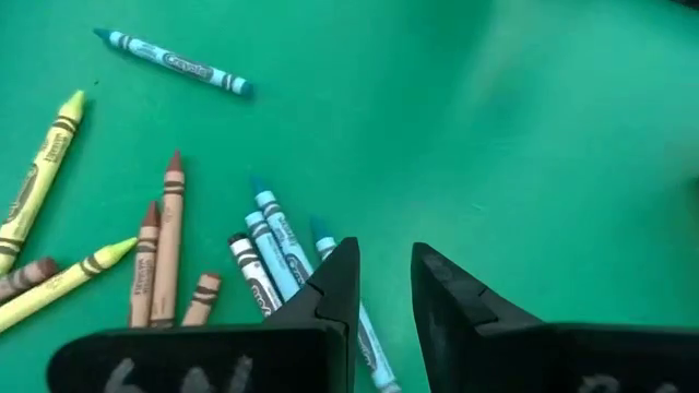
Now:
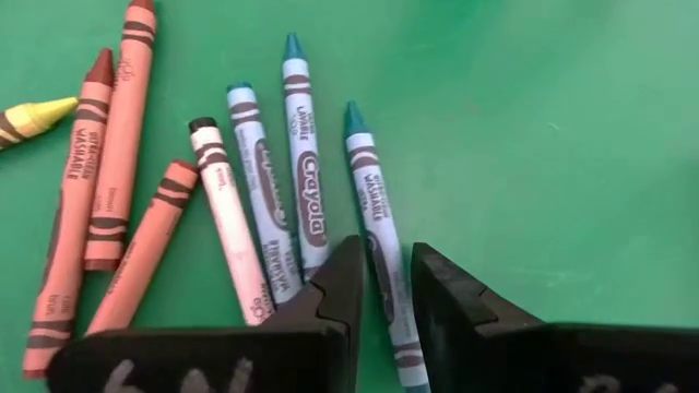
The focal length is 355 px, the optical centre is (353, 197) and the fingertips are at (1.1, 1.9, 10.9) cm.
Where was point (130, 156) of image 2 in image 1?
[173, 274]
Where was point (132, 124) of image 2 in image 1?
[174, 251]
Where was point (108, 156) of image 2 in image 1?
[159, 275]
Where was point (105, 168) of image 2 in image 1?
[158, 283]
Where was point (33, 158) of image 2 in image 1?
[108, 285]
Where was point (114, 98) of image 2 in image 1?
[160, 235]
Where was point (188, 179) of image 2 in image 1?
[213, 284]
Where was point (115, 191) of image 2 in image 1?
[165, 299]
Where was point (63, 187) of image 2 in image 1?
[132, 301]
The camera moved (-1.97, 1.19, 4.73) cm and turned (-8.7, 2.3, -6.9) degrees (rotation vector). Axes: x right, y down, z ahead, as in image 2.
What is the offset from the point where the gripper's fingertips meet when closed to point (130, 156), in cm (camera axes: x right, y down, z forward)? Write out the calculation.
Same point in image 1: (173, 274)
Lens distortion: small
With the camera's turn undone = (173, 274) rotated by (8.7, -2.3, 6.9) degrees = (153, 197)
Disparity in y = 197 - 156 = 41 px
Pixels from centre = 197 - 197 = 0 px
Depth = (focal length · move down - pixels from centre · move ahead) / disparity = (355 · 1.19 - 0 · 4.73) / 41 = (422.45 - 0) / 41 = 422.45 / 41 = 10.3 cm
Right of the camera = (x - centre x) · depth / focal length = (130 - 353) · 10.3 / 355 = -6.5 cm
Down from the camera = (y - centre y) · depth / focal length = (156 - 197) · 10.3 / 355 = -1.2 cm
Offset = (right, down, depth) - fingertips = (-6.5, -1.2, 10.3) - (1.1, 1.9, 10.9) = (-7.6, -3.1, -0.6) cm
Between the fingers? no
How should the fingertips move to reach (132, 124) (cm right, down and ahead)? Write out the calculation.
Same point in image 1: (174, 251)
Lens distortion: small
With the camera's turn undone = (174, 251) rotated by (8.7, -2.3, 6.9) degrees = (155, 174)
Disparity in y = 174 - 124 = 50 px
Pixels from centre = 174 - 197 = -23 px
Depth = (focal length · move down - pixels from centre · move ahead) / disparity = (355 · 1.19 - (-23) · 4.73) / 50 = (422.45 - (-108.79)) / 50 = 531.24 / 50 = 10.6 cm
Right of the camera = (x - centre x) · depth / focal length = (132 - 353) · 10.6 / 355 = -6.6 cm
Down from the camera = (y - centre y) · depth / focal length = (124 - 197) · 10.6 / 355 = -2.2 cm
Offset = (right, down, depth) - fingertips = (-6.6, -2.2, 10.6) - (1.1, 1.9, 10.9) = (-7.7, -4.1, -0.3) cm
Between the fingers? no
